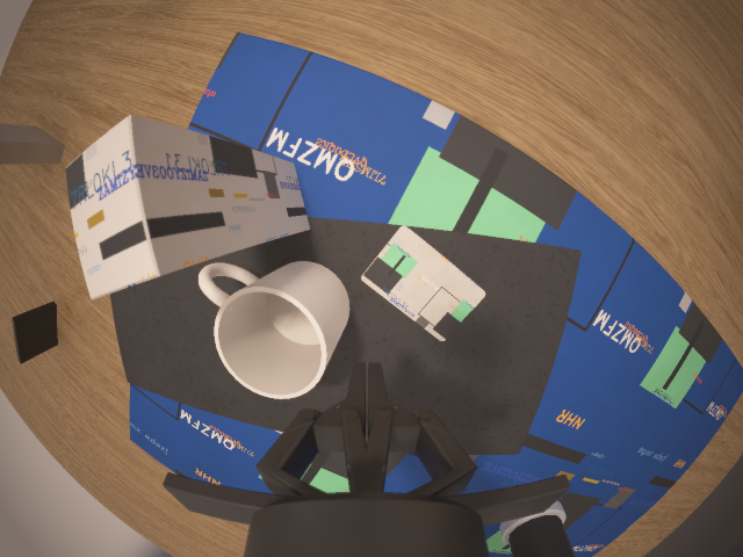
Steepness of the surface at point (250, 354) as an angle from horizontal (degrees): 90 degrees
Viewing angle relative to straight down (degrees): 14 degrees
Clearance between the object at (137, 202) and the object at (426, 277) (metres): 0.05 m
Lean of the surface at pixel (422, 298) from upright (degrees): 90 degrees
